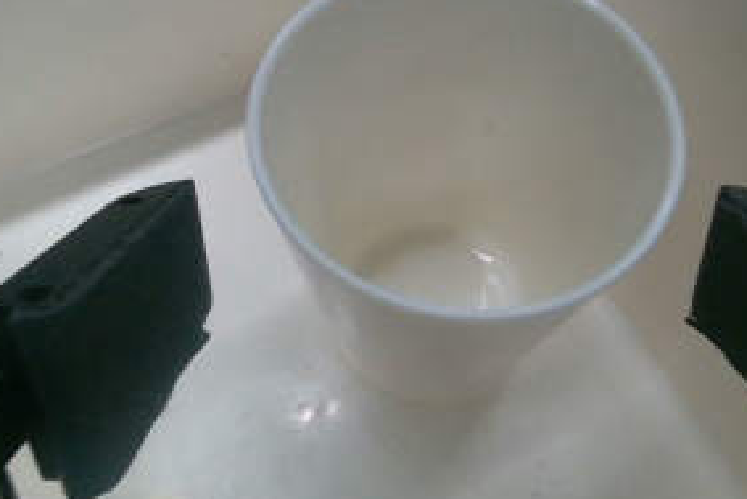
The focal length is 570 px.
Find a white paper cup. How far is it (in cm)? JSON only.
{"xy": [465, 122], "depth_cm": 14.7}
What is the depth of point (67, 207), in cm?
19.4
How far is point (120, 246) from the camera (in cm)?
7.5
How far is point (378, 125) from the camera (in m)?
0.142
